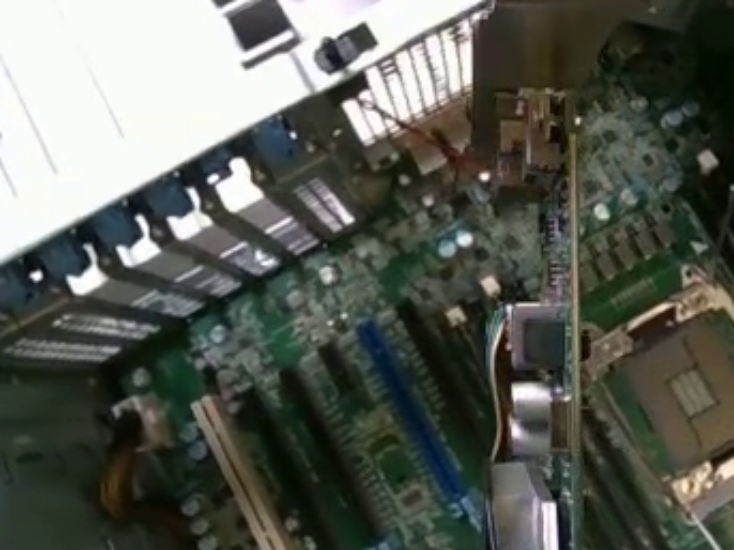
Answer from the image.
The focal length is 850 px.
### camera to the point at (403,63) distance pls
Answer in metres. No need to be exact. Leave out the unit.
0.31

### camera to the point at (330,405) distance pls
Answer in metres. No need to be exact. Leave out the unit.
0.40

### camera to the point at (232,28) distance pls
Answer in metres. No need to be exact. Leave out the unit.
0.41

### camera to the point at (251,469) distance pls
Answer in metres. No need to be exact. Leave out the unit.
0.39

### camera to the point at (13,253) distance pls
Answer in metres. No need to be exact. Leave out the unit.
0.27

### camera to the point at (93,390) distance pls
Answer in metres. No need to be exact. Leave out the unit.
0.40

